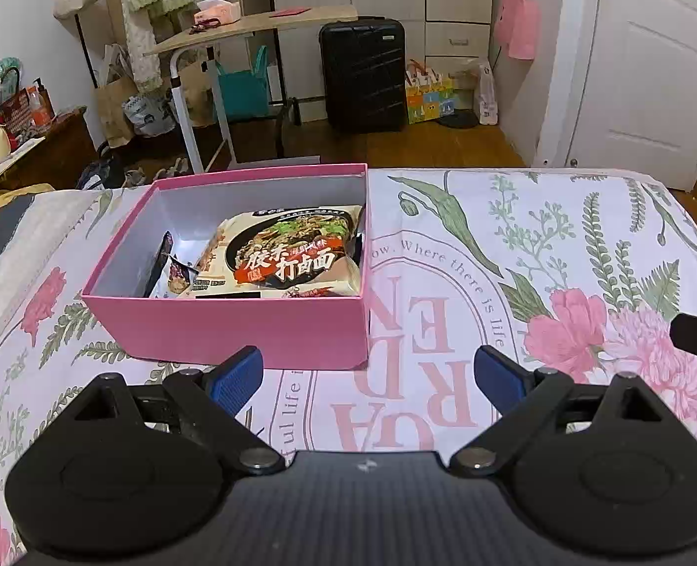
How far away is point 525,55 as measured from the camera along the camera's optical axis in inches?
44.55

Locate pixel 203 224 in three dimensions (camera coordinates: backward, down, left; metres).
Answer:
(-0.484, -0.080, 0.203)

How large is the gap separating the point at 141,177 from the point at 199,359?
56.28 inches

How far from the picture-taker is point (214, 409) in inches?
3.14

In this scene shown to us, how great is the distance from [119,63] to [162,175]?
2.286 ft

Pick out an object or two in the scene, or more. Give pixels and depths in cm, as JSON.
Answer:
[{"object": "pink box", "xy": [231, 323], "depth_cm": 30.7}, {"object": "floral bedspread", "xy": [533, 236], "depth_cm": 45.5}, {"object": "noodle packet", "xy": [291, 256], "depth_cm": 32.4}]

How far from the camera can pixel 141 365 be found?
374 mm

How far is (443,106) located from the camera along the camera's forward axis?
5.459ft

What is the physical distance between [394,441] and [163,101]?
1702mm

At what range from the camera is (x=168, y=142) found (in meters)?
1.553

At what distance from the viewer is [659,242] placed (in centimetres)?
41.6

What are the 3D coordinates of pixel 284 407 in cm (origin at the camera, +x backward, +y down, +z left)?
(-33.4, 11.8, 6.1)

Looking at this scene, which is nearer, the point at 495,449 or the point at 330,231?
the point at 495,449

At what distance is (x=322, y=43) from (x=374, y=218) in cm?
120.7

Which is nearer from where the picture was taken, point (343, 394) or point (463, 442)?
point (463, 442)

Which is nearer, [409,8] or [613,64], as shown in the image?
[613,64]

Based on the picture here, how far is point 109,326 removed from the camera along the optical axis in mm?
333

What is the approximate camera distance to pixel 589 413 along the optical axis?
7.8 cm
